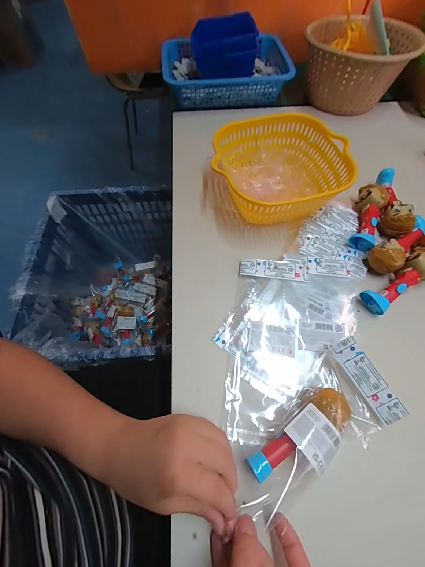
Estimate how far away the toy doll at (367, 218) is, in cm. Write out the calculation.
Edges: (375, 184), (356, 249)
Physical size: about 10.8 cm
Size in pixels = sqrt((375 - 356)^2 + (249 - 184)^2) = 68 px
Focal length: about 240 px
Depth = focal length * physical size / size in pixels = 240 * 10.8 / 68 = 38.1 cm
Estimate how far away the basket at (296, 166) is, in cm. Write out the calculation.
Edges: (211, 168), (357, 168)
Physical size: about 24.5 cm
Size in pixels = 357 - 211 = 146 px
Depth = focal length * physical size / size in pixels = 240 * 24.5 / 146 = 40.3 cm
